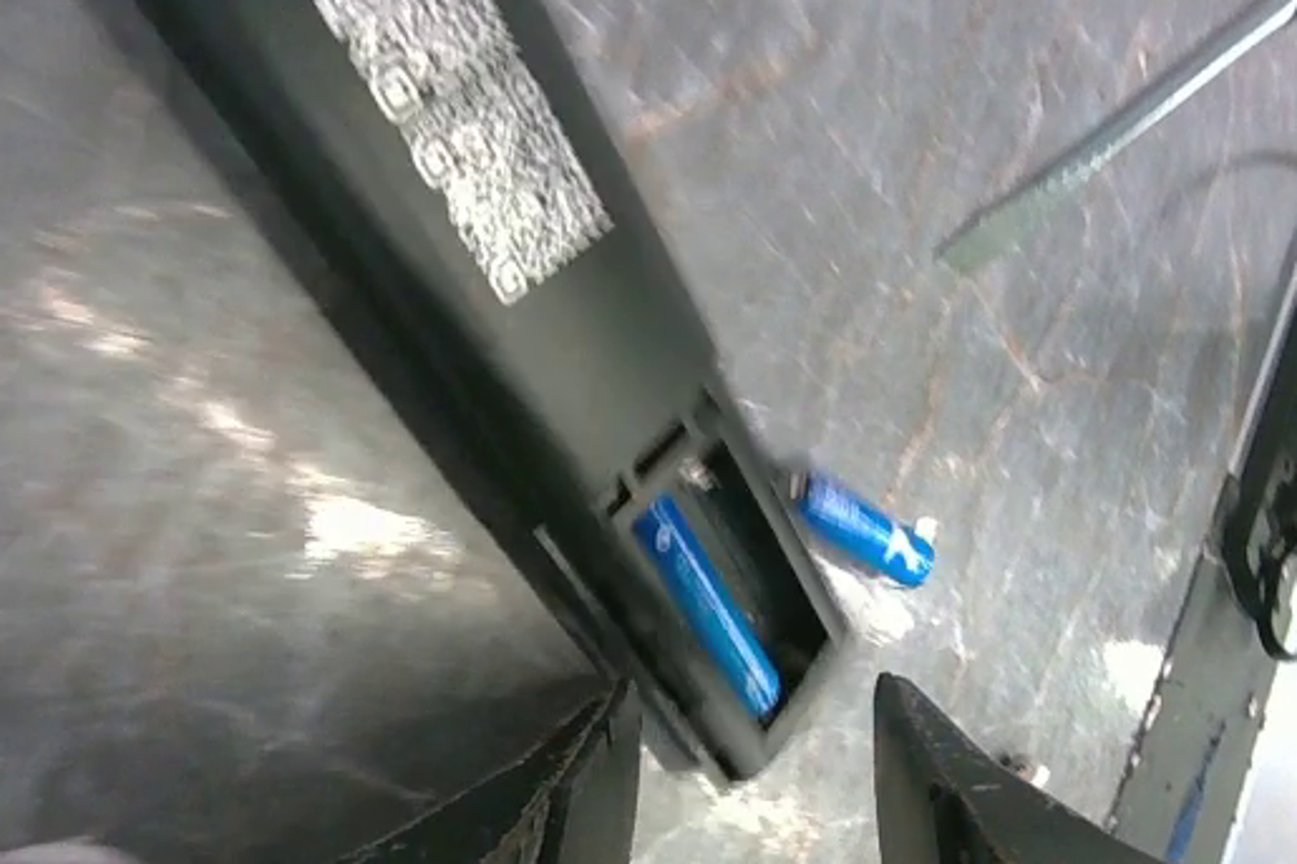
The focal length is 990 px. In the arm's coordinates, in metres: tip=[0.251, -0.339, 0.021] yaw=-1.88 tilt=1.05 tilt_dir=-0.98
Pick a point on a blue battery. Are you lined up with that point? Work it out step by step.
Blue battery: pixel (661, 530)
Spot straight below the gripper: (733, 697)
Error right in the image ≈ -0.014 m
Error up in the image ≈ 0.026 m
Image right, in the arm's axes = (cos(yaw), sin(yaw)) = (cos(-1.88), sin(-1.88)) = (-0.304, -0.953)
Image up, in the arm's axes = (-sin(yaw), cos(yaw)) = (0.953, -0.304)
Move = error right · image right + error up · image up = -0.014 · (-0.304, -0.953) + 0.026 · (0.953, -0.304) = (0.029, 0.005) m
Target = tip + move = (0.251, -0.339) + (0.029, 0.005) = (0.280, -0.334) m
Length of the move = √(0.029² + 0.005²) = 0.029 m
Lined up (within 0.02 m)? 0.029 ≥ 0.02, so no
